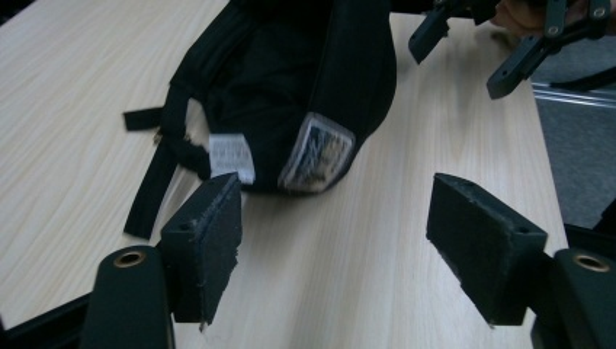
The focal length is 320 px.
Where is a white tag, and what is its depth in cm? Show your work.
Pixel: (317, 162)
Opposite edges: (304, 190), (333, 122)
Size in pixels = sqrt((333 - 304)^2 + (190 - 122)^2) = 74 px
Actual size ≈ 3.3 cm
Depth = focal length * actual size / size in pixels = 320 * 3.3 / 74 = 14.3 cm
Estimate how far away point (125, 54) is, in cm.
33.8
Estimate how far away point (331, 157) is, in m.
0.144
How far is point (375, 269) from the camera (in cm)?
19.9
